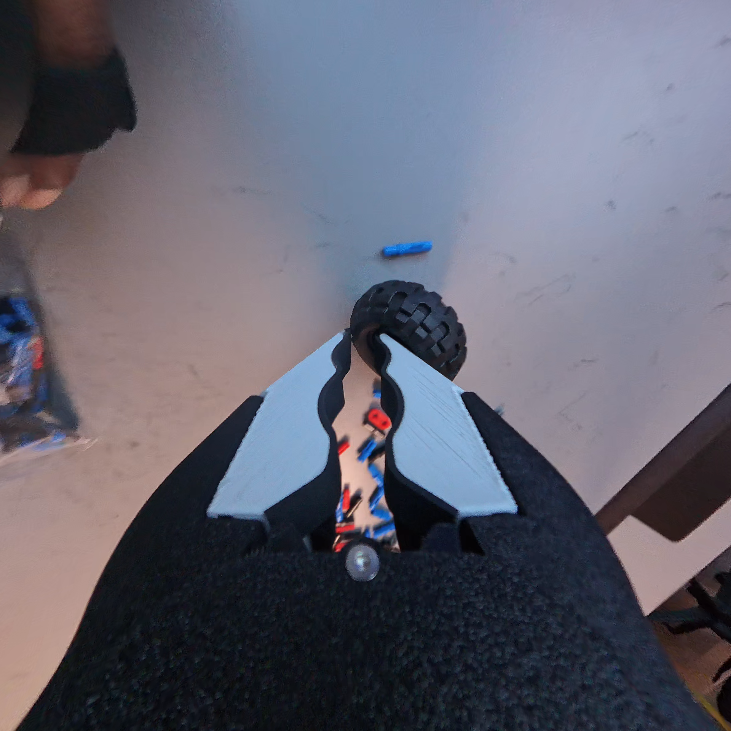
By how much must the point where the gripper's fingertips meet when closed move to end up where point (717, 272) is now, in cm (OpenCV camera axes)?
(21.9, -4.3, 3.9)

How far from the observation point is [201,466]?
7.2 centimetres

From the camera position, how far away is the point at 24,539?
17.7 cm

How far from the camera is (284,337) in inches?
6.39

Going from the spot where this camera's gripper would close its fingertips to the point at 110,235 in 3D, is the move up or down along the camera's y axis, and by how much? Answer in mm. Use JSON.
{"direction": "up", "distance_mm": 42}

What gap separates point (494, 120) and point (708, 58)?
0.111 metres

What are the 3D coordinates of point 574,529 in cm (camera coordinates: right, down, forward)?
(4.1, 3.2, 6.1)

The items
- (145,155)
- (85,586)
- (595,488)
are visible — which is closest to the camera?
(145,155)

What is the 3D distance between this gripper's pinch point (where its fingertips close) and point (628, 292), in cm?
16.6

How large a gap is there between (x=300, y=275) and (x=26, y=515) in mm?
205

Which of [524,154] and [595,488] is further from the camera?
[595,488]

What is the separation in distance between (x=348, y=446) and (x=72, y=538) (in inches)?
6.78

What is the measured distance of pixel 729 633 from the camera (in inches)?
52.31

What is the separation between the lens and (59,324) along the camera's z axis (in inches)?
5.61

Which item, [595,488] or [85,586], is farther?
[595,488]

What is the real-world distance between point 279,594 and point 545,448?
22.4 cm

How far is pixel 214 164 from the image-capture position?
132 millimetres

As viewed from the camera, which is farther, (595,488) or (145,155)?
(595,488)

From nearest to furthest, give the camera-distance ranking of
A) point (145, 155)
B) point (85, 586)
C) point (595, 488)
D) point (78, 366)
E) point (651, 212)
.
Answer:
point (145, 155) → point (78, 366) → point (651, 212) → point (85, 586) → point (595, 488)

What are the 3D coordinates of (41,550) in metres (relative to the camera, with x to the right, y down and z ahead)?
(-0.192, 0.109, 0.181)

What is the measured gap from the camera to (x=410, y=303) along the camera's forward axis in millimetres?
130

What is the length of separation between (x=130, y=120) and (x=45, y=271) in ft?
0.254

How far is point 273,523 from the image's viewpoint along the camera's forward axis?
0.062 m

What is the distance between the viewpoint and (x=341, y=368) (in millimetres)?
116

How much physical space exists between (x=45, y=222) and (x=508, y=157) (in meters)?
0.209

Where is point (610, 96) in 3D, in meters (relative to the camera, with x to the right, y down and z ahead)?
(0.118, -0.129, 0.147)

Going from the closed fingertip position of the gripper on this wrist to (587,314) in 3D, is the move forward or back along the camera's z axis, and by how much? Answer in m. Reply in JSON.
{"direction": "forward", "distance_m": 0.035}
